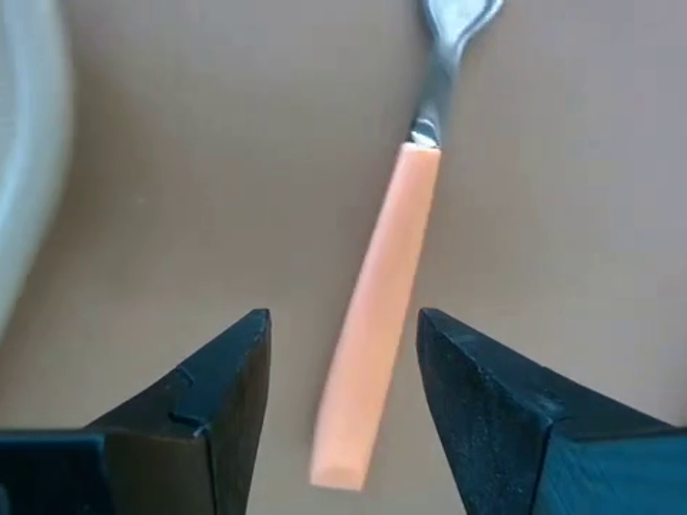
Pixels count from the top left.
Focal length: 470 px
depth reading for the orange-handled fork at pixel (377, 309) ... 0.141 metres
point (554, 33) distance to camera ... 0.131 metres
point (427, 56) depth ... 0.130 metres
depth to point (590, 50) ... 0.134 metres
point (619, 319) depth value ... 0.162 metres
camera-nearest of point (265, 142) and point (664, 255) ... Point (265, 142)
